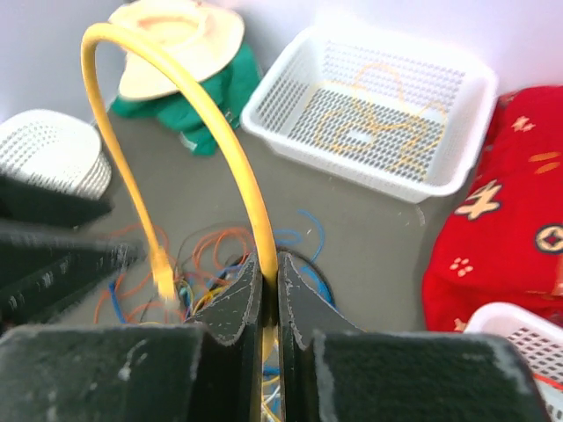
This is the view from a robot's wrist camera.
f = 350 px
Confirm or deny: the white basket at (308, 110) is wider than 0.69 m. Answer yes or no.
No.

